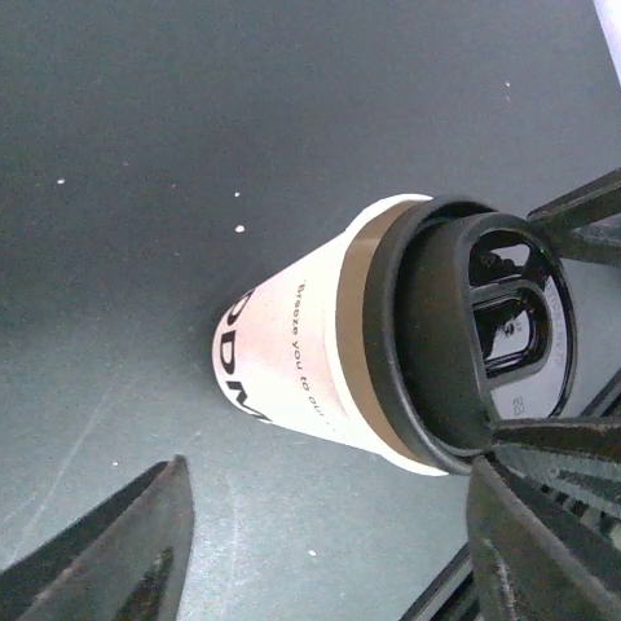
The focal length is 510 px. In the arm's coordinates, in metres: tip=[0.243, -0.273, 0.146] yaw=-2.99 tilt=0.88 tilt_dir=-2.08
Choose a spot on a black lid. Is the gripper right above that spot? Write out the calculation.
Black lid: pixel (470, 317)
Going straight down, the gripper lands at: (126, 452)
Offset right in the picture: about 0.040 m
Offset up in the picture: about 0.037 m
Picture right, in the arm's axes = (cos(yaw), sin(yaw)) = (cos(-2.99), sin(-2.99)) = (-0.989, -0.151)
Picture up, in the arm's axes = (-sin(yaw), cos(yaw)) = (0.151, -0.989)
Move = offset right * picture right + offset up * picture up = 0.040 * (-0.989, -0.151) + 0.037 * (0.151, -0.989) = (-0.034, -0.043) m
Target = tip + move = (0.243, -0.273) + (-0.034, -0.043) = (0.209, -0.316) m
Distance to move = sqrt((-0.034)^2 + (-0.043)^2) = 0.055 m
Lined up (within 0.02 m)? 0.055 >= 0.02, so no
